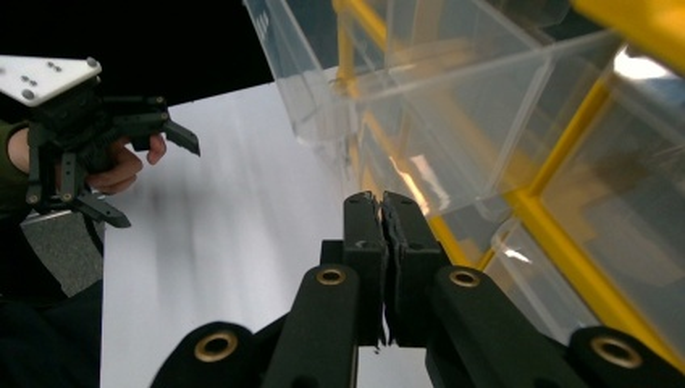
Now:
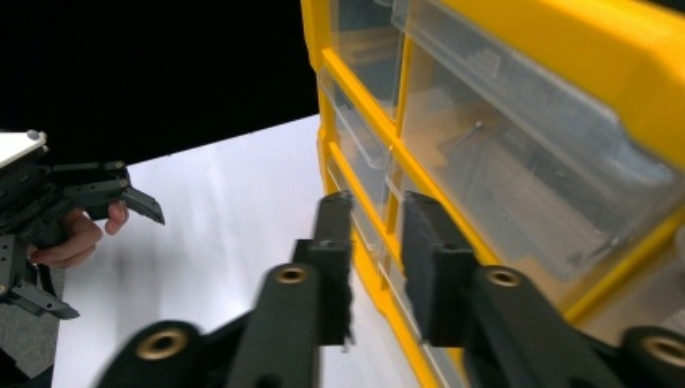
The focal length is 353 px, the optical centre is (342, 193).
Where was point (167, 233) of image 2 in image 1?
[196, 172]
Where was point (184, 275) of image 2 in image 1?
[214, 209]
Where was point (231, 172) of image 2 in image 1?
[253, 120]
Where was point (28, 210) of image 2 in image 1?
[86, 136]
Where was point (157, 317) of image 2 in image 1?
[192, 243]
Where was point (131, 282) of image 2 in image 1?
[166, 213]
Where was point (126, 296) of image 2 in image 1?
[163, 225]
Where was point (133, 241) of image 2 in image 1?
[166, 177]
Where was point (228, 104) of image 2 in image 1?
[242, 63]
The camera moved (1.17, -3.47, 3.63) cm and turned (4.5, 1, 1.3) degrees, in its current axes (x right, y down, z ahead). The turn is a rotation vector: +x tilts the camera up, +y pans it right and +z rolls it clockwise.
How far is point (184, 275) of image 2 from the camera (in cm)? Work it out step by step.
Match in image 1: (214, 209)
Lens distortion: small
With the camera's turn undone = (214, 209) rotated by (-4.5, -1, -1.3) degrees = (207, 240)
Parallax in y = 240 - 275 = -35 px
Pixels from centre = 240 - 193 = 47 px
Depth = (focal length * move down - pixels from centre * move ahead) / parallax = (353 * (-3.47) - 47 * 3.63) / (-35) = (-1224.91 - 170.61) / (-35) = -1395.52 / (-35) = 39.9 cm
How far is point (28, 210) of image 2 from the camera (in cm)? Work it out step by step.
Match in image 1: (86, 136)
Lens distortion: small
With the camera's turn undone = (86, 136) rotated by (-4.5, -1, -1.3) degrees = (78, 169)
Parallax in x = 78 - 28 = 50 px
Pixels from centre = 78 - 342 = -264 px
Depth = (focal length * move right - pixels from centre * move ahead) / parallax = (353 * 1.17 - (-264) * 3.63) / 50 = (413.01 - (-958.32)) / 50 = 1371.33 / 50 = 27.4 cm
